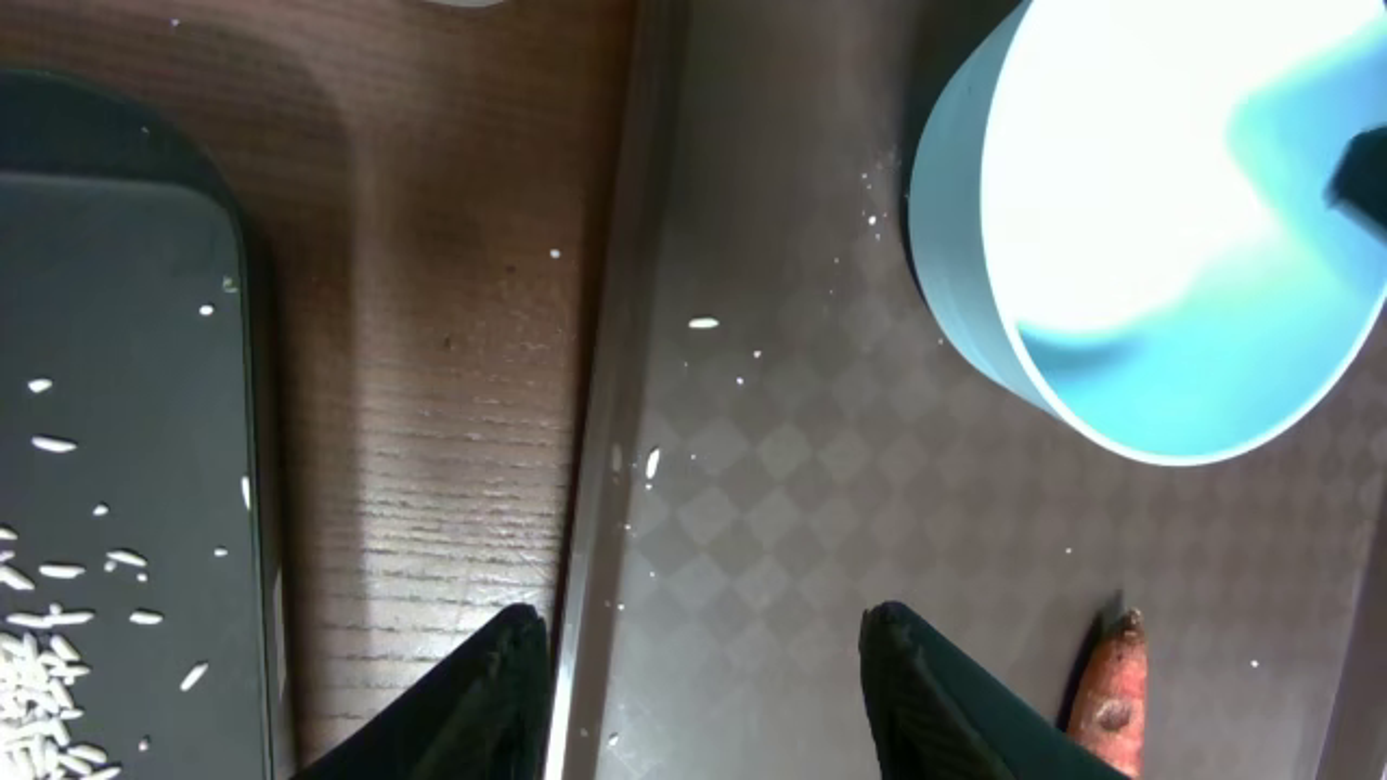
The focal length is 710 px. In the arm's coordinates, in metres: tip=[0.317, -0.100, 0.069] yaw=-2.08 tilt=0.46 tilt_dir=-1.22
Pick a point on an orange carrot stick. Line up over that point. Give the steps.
Orange carrot stick: at (1106, 722)
Spot straight below the gripper: (596, 499)
Error right in the image ≈ 0.147 m
Error up in the image ≈ -0.074 m
Image right, in the arm's axes = (cos(yaw), sin(yaw)) = (cos(-2.08), sin(-2.08)) = (-0.487, -0.873)
Image up, in the arm's axes = (-sin(yaw), cos(yaw)) = (0.873, -0.487)
Move = error right × image right + error up × image up = 0.147 × (-0.487, -0.873) + (-0.074) × (0.873, -0.487) = (-0.136, -0.092) m
Goal = tip + move = (0.317, -0.100) + (-0.136, -0.092) = (0.181, -0.192) m
Distance to move = √((-0.136)² + (-0.092)²) = 0.164 m
Lined up already (within 0.02 m)? 0.164 ≥ 0.02, so no
